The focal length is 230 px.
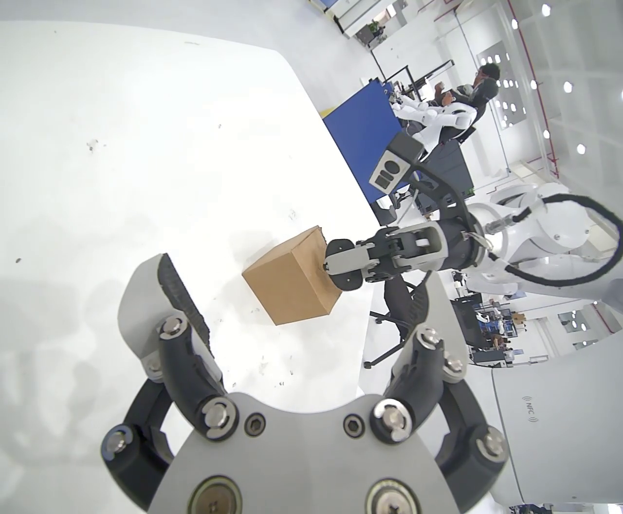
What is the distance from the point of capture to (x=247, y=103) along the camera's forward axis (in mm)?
393

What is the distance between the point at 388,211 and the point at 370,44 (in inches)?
217.72

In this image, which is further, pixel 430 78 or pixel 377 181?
pixel 430 78

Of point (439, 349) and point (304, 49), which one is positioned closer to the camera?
point (439, 349)

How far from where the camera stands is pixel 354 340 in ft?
1.412

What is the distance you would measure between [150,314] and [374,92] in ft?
5.293

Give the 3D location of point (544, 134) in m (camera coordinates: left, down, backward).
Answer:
(-5.720, -3.052, -5.008)

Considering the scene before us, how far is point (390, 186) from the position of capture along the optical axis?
27.4 cm

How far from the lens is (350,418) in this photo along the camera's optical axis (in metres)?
0.061

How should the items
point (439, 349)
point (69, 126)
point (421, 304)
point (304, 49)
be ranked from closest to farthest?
point (439, 349)
point (421, 304)
point (69, 126)
point (304, 49)

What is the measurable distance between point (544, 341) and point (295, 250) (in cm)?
716.8

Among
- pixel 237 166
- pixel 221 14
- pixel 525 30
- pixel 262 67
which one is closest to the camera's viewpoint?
pixel 237 166

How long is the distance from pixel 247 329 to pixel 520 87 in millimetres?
7965

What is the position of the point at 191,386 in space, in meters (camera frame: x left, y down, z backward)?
(0.031, 0.034, -0.063)

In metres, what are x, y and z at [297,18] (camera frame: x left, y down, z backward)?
(0.087, -3.629, -3.231)

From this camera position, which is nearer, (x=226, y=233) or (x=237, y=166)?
(x=226, y=233)

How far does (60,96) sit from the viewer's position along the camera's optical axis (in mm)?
177

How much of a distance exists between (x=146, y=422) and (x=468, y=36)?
8.008 metres

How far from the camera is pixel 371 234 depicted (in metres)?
0.689

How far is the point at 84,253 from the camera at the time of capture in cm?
16.4

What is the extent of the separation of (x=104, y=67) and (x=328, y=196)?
419mm

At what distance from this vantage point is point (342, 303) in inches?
17.37

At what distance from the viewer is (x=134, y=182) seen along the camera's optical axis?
0.210 metres
